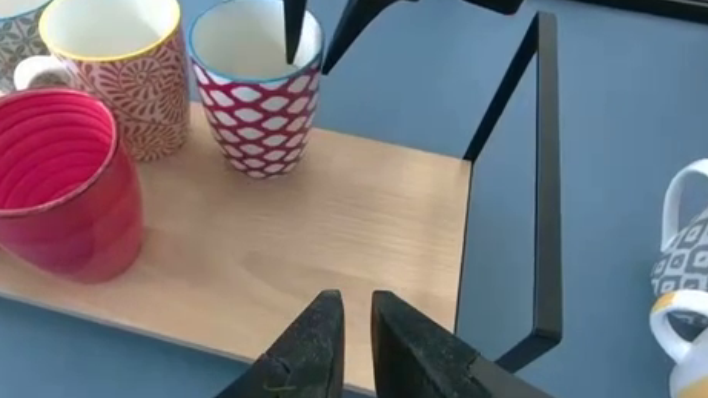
From the camera's view, does the wooden board near <347, 226> sit to the right or to the left of the white handle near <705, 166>?
=> left
From the gripper's fingertips, which is farther away: the red-and-white patterned mug near <109, 22> or the red mug near <37, 168>?
=> red-and-white patterned mug
On the screen, to get to the red-and-white patterned mug near <109, 22>, which vertical direction does the white handle need to take?
=> up
If the gripper moves 32 centimetres forward, will its fingertips overshoot the wooden board near <347, 226>? (yes/no)
=> Yes
